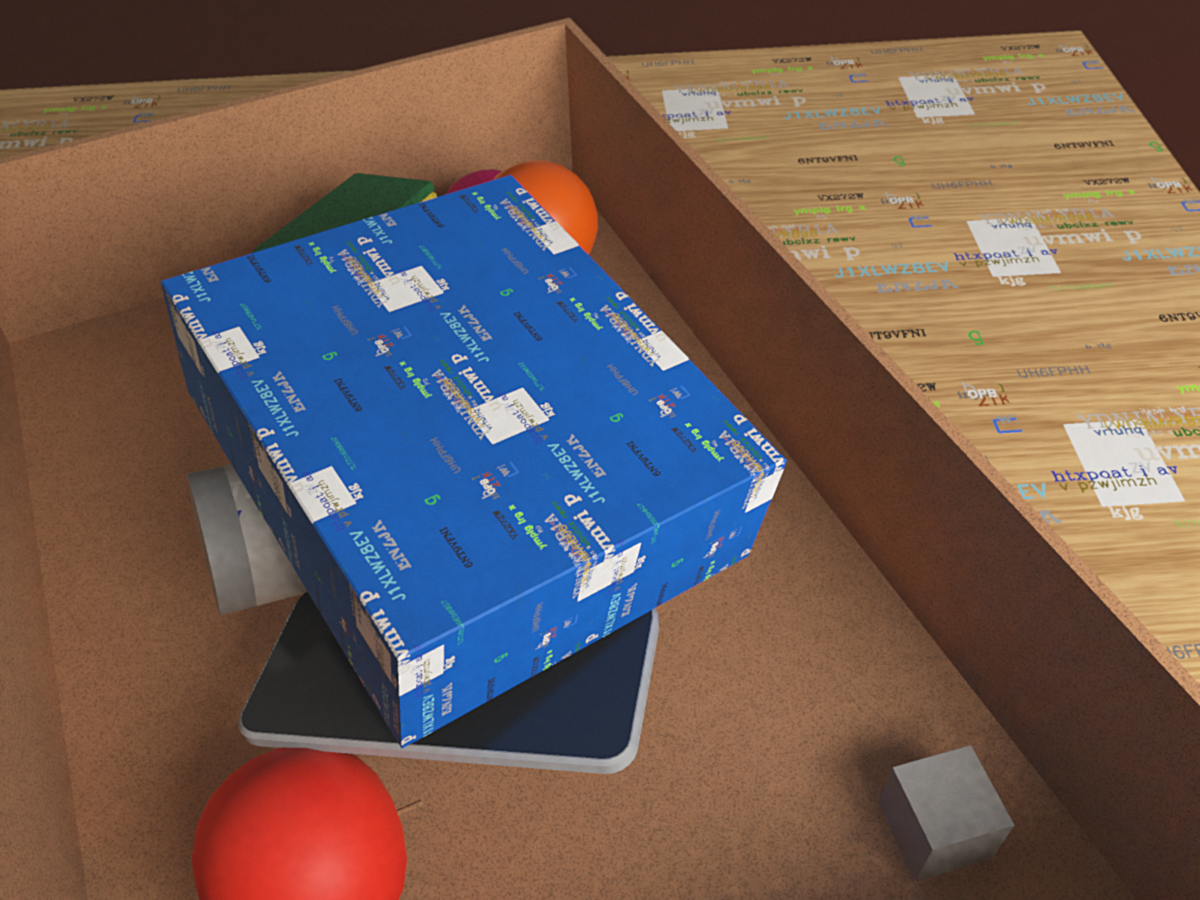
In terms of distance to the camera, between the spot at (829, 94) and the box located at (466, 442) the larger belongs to the spot at (829, 94).
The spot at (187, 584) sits 54.7 cm from the camera.
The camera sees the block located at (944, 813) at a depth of 42.3 cm.
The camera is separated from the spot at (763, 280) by 55.2 cm.
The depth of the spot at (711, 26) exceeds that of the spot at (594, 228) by 195.3 cm.
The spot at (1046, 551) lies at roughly 41.0 cm from the camera.
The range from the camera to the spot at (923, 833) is 41.9 cm.
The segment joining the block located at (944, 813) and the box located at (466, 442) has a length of 23.8 cm.
